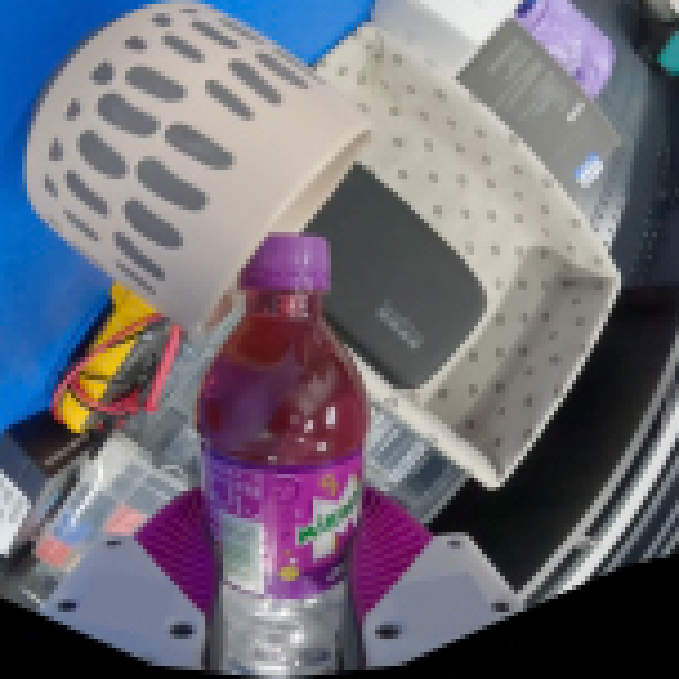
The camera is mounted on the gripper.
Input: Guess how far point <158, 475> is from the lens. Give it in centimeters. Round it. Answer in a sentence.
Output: Point <158, 475> appears at a camera distance of 30 centimeters.
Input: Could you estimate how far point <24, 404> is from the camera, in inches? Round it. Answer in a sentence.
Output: The range from the camera to point <24, 404> is 8 inches.
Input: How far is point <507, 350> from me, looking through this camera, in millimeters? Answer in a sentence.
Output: The estimated depth of point <507, 350> from the camera is 380 millimeters.
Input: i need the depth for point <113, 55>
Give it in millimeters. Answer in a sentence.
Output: Seen from the camera, point <113, 55> lies at a depth of 66 millimeters.
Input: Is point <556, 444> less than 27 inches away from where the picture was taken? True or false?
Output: True
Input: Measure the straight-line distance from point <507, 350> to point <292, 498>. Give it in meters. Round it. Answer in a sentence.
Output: The distance from point <507, 350> to point <292, 498> is 0.34 meters.
